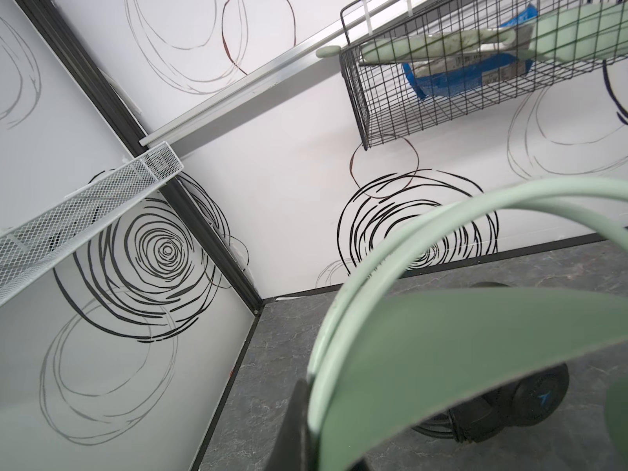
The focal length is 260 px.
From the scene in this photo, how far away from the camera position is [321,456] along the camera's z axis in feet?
0.201

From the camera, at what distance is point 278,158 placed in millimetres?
519

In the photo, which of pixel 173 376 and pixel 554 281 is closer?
pixel 554 281

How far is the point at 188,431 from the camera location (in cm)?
48.5

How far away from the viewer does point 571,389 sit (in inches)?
11.77

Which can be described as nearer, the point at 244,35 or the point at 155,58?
the point at 244,35

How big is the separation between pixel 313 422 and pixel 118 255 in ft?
1.684

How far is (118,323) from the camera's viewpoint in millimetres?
432

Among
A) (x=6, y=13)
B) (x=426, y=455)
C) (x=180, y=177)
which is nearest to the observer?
(x=426, y=455)

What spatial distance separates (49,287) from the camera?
14.51 inches

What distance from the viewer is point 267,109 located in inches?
18.54

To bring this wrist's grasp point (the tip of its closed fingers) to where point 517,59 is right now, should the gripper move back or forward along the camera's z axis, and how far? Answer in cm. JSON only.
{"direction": "forward", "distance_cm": 14.2}

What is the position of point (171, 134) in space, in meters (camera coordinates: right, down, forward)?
(-0.261, -0.173, 0.488)

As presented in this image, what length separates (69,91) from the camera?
0.445 metres

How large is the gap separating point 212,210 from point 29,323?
34.9 cm

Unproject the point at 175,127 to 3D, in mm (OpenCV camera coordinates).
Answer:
(-250, -181, 480)

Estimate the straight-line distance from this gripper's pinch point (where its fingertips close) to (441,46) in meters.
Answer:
0.262

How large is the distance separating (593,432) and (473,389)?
370 millimetres

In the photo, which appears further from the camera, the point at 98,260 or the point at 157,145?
the point at 157,145

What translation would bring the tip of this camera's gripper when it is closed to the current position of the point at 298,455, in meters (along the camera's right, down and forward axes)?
(-0.004, -0.002, -0.030)

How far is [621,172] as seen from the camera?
406mm

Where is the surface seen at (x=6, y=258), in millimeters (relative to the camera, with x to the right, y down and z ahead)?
(-342, 23, 296)

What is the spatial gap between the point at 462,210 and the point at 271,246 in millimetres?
586

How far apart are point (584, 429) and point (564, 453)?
35 millimetres

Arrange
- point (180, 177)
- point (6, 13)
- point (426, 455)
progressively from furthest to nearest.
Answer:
1. point (180, 177)
2. point (6, 13)
3. point (426, 455)

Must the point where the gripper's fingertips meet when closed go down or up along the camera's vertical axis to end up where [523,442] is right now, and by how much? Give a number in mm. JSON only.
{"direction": "down", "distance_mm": 161}

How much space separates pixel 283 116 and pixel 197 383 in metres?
0.510
